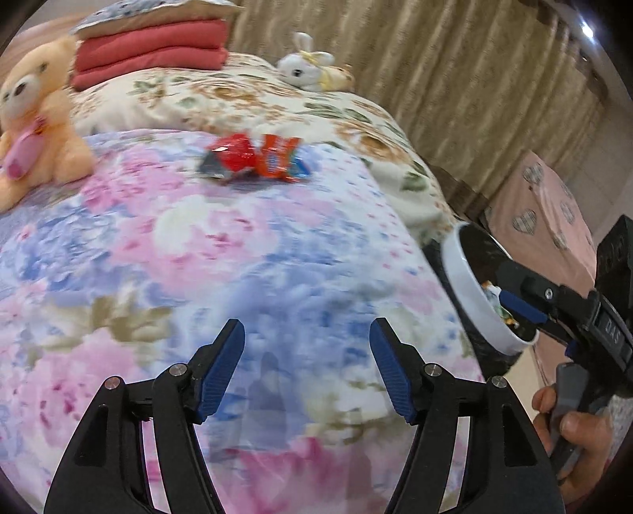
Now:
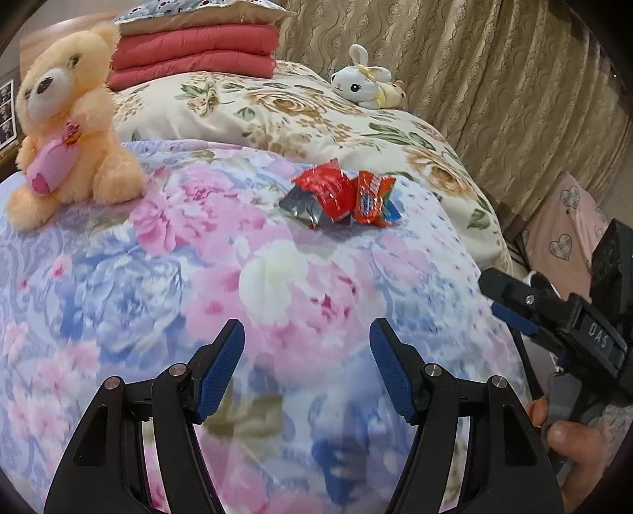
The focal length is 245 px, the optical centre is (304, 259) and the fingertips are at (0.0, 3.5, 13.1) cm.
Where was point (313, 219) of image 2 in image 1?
[220, 177]
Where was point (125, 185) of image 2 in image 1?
[78, 164]
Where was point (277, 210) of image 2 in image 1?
[195, 174]
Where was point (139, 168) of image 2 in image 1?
[89, 151]
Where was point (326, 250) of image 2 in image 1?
[230, 200]
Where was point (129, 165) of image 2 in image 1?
[82, 149]
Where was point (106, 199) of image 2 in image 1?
[64, 178]
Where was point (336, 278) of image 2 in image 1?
[234, 220]
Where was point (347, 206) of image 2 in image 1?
[252, 165]
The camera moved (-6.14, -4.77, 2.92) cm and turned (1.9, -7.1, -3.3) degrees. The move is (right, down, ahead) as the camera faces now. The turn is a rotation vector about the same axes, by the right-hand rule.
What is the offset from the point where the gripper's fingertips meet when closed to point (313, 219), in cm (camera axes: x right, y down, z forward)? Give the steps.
Same point in image 1: (220, 177)
Lens distortion: too large to triangulate
Estimated depth ≈ 23.0 cm
Right of the camera = (x − centre x) × depth / focal length = (313 − 304) × 23.0 / 245 = 0.8 cm
Down from the camera = (y − centre y) × depth / focal length = (219 − 259) × 23.0 / 245 = -3.8 cm
From the fingertips = (right, down, depth) − fingertips = (0.8, -3.8, 23.0) − (0.0, 3.5, 13.1) = (0.8, -7.3, 9.9) cm
If I closed now, would that point be between the fingertips? no
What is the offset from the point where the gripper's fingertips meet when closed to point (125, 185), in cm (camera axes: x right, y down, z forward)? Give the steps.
Same point in image 1: (78, 164)
Lens distortion: too large to triangulate
Estimated depth ≈ 18.4 cm
Right of the camera ≈ -17.5 cm
Down from the camera ≈ -7.3 cm
From the fingertips = (right, down, depth) − fingertips = (-17.5, -7.3, 18.4) − (0.0, 3.5, 13.1) = (-17.5, -10.8, 5.3) cm
If I closed now, would that point be between the fingertips? no
